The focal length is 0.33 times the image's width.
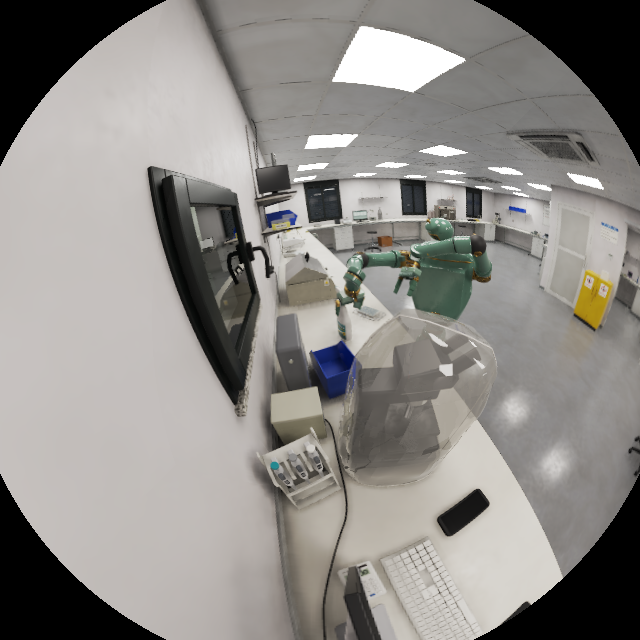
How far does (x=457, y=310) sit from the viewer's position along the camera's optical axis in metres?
1.053

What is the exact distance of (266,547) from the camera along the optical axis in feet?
0.848

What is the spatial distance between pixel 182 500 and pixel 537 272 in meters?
7.750

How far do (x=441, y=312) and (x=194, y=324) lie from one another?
3.965 ft

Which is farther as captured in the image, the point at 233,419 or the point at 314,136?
the point at 314,136

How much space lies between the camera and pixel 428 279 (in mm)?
1075

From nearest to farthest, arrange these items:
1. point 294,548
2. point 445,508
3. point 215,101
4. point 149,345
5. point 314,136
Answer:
point 149,345, point 294,548, point 445,508, point 215,101, point 314,136

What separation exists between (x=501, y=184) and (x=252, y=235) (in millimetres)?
7629

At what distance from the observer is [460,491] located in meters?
0.376

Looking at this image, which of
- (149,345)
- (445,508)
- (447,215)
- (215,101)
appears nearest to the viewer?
(149,345)

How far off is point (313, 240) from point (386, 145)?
2241mm

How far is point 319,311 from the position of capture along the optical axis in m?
1.407

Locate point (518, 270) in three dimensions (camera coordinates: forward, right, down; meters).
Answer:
(4.055, 5.577, -1.391)

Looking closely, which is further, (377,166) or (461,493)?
(377,166)

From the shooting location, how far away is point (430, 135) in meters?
1.613

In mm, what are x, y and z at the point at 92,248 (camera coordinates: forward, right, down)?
(107, -208, -65)

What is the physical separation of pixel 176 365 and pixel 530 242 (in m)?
11.097

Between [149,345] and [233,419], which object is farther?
[233,419]

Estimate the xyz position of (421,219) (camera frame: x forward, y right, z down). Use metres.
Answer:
(6.548, 3.670, -3.634)

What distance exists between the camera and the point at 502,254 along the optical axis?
542.9 cm

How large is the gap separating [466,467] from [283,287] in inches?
71.21

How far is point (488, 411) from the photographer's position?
1.354 meters

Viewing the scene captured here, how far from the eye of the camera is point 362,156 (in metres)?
2.967
